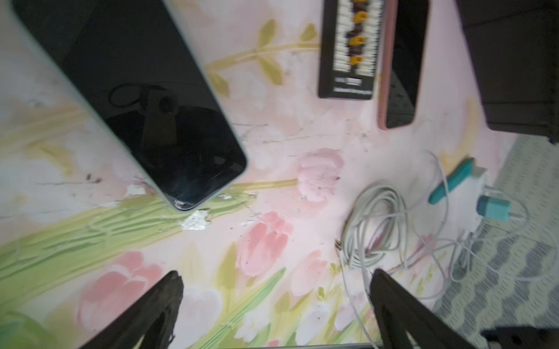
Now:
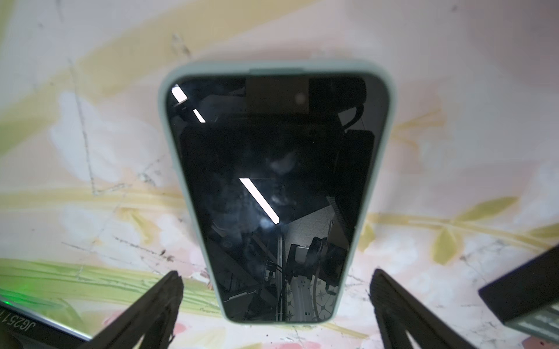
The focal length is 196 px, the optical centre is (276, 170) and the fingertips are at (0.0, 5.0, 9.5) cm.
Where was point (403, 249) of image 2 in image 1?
[251, 83]
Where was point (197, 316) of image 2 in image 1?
[161, 243]
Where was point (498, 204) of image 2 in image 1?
[269, 26]
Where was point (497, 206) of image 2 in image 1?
[269, 28]
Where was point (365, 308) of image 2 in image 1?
[272, 150]
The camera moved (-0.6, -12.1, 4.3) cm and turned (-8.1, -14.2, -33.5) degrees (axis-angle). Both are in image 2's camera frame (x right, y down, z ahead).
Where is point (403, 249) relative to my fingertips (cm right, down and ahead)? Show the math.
Match in image 1: (251, 83)
Lens distortion: small
With the camera's turn undone = (251, 83) rotated by (8.1, 14.2, 33.5) degrees = (364, 61)
Parallax in y = 61 − 249 = -188 px
Pixels from centre = 61 − 170 = -109 px
Depth = (focal length × move down − pixels from centre × move ahead) ÷ parallax = (196 × (-12.1) − (-109) × 4.3) ÷ (-188) = (-2371.6 − (-468.7)) ÷ (-188) = -1902.9 ÷ (-188) = 10.1 cm
Right of the camera ≈ 6.6 cm
Down from the camera ≈ 3.8 cm
From the fingertips = (right, down, depth) − fingertips = (6.6, 3.8, 10.1) − (0.0, 5.0, 9.5) = (6.6, -1.2, 0.6) cm
Between the fingers? no
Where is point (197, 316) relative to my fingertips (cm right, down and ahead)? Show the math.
Match in image 1: (161, 243)
Lens distortion: small
With the camera's turn undone = (161, 243) rotated by (8.1, 14.2, 33.5) degrees = (208, 156)
Parallax in y = 156 − 316 = -160 px
Pixels from centre = 156 − 170 = -14 px
Depth = (focal length × move down − pixels from centre × move ahead) ÷ parallax = (196 × (-12.1) − (-14) × 4.3) ÷ (-160) = (-2371.6 − (-60.2)) ÷ (-160) = -2311.4 ÷ (-160) = 14.4 cm
Right of the camera ≈ -5.8 cm
Down from the camera ≈ 10.1 cm
From the fingertips = (right, down, depth) − fingertips = (-5.8, 10.1, 14.4) − (0.0, 5.0, 9.5) = (-5.8, 5.1, 4.9) cm
Between the fingers? no
